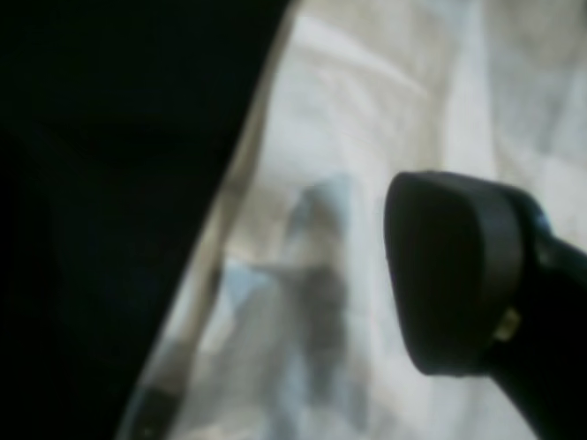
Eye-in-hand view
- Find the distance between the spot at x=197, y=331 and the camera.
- 0.133 metres.
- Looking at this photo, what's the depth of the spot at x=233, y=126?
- 0.131 metres.
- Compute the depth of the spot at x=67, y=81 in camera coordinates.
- 0.123 metres.
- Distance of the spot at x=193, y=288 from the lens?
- 0.132 metres.
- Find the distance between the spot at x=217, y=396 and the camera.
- 0.135 metres.
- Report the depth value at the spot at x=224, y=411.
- 0.135 metres.
